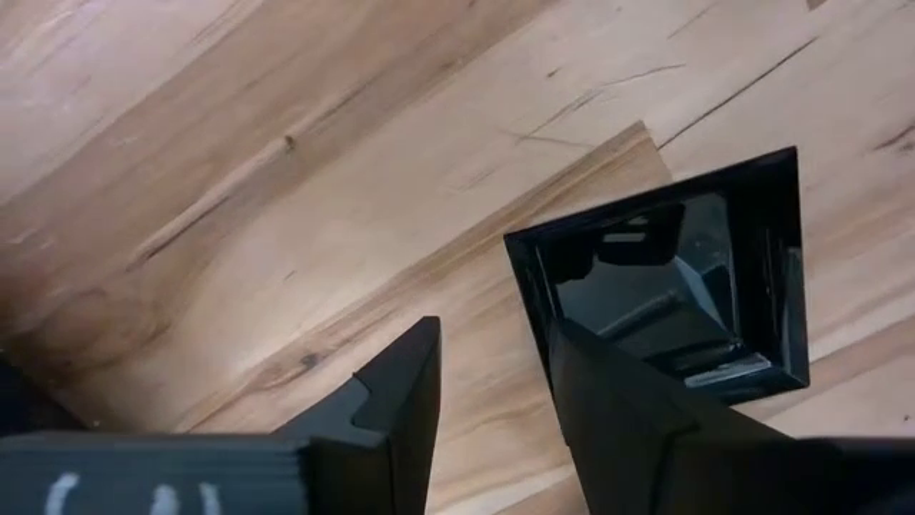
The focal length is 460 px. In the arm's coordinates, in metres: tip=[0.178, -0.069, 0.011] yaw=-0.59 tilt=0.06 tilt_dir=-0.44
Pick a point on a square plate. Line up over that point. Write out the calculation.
Square plate: pixel (672, 286)
Where the gripper would land: (493, 305)
Offset right in the image ≈ 0.048 m
Offset up in the image ≈ 0.006 m
Image right, in the arm's axes = (cos(yaw), sin(yaw)) = (cos(-0.59), sin(-0.59)) = (0.831, -0.556)
Image up, in the arm's axes = (-sin(yaw), cos(yaw)) = (0.556, 0.831)
Move = offset right × image right + offset up × image up = 0.048 × (0.831, -0.556) + 0.006 × (0.556, 0.831) = (0.043, -0.022) m
Target = tip + move = (0.178, -0.069) + (0.043, -0.022) = (0.221, -0.091) m
Distance to move = √(0.043² + (-0.022)²) = 0.048 m
Lined up to begin with (within 0.02 m)? 0.048 ≥ 0.02, so no
